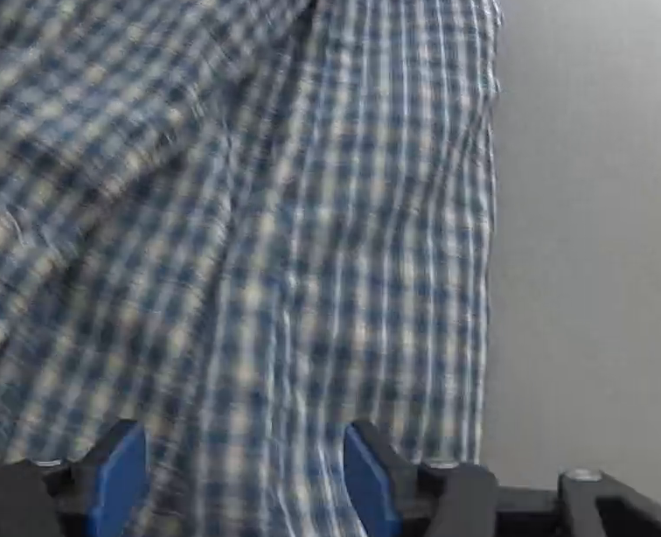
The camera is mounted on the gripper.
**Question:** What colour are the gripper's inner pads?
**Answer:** The gripper's inner pads are blue.

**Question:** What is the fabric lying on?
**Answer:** The fabric is lying on a plain grey surface.

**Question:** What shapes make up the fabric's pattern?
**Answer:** The fabric's pattern is made up of small squares.

**Question:** Range to the blue checked shirt @ x=149, y=105 (cm)? Return JSON.
**Answer:** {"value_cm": 21.0}

